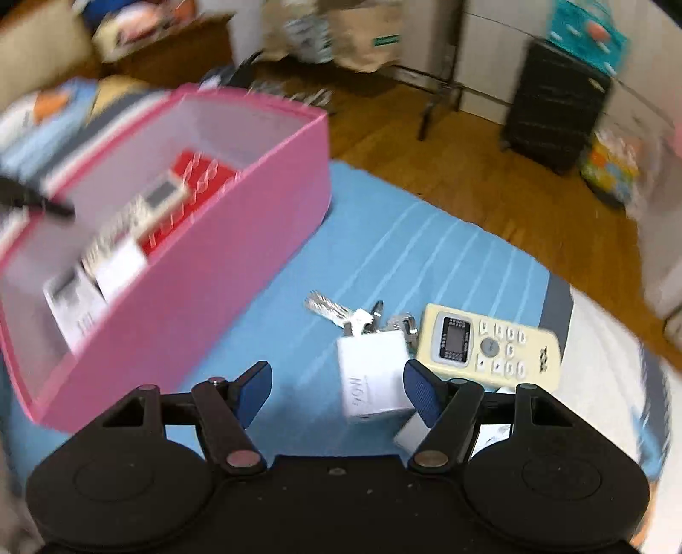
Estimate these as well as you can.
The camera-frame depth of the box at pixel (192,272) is 18.0 centimeters.
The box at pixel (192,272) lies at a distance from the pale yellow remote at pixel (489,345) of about 21.6 centimeters.
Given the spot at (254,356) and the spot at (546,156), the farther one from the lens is the spot at (546,156).
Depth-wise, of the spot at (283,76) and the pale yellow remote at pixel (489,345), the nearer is the pale yellow remote at pixel (489,345).
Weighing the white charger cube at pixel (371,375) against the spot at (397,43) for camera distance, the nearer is the white charger cube at pixel (371,375).
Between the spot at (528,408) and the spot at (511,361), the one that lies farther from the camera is the spot at (511,361).
